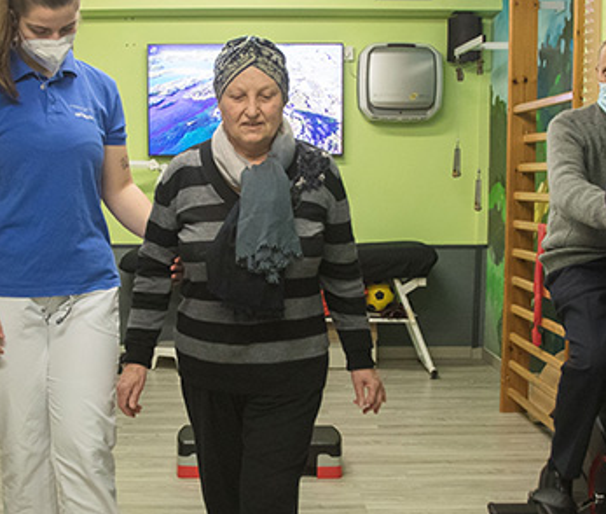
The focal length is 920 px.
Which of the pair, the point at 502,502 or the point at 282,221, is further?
the point at 502,502

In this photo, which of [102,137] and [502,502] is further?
[502,502]

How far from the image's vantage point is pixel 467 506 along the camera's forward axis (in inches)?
129

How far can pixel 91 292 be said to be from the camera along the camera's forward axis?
6.76 feet

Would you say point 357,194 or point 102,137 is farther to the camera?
point 357,194

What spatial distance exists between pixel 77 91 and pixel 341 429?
8.59 ft

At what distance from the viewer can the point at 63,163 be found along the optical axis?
2.01m

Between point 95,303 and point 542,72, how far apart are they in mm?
3360

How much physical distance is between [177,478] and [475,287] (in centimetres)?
320

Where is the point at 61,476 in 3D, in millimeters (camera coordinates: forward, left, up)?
(2066, 547, -498)

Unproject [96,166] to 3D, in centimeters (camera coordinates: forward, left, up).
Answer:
(212, 48, 21)

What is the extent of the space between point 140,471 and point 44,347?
1761 millimetres

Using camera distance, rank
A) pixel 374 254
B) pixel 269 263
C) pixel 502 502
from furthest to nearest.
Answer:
pixel 374 254 > pixel 502 502 > pixel 269 263

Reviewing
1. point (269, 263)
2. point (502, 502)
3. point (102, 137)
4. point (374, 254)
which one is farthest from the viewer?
point (374, 254)

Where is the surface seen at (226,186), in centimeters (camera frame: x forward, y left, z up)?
(191, 16, 15)

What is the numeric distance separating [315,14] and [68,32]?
4152 mm

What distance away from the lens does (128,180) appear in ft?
7.44

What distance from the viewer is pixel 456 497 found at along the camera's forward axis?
133 inches

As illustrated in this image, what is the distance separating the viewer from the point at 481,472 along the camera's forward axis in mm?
3684

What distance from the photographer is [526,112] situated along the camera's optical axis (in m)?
4.65

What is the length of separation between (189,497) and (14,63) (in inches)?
73.9

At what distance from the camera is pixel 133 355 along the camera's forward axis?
1.99 m

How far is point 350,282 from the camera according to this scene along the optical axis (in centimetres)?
200
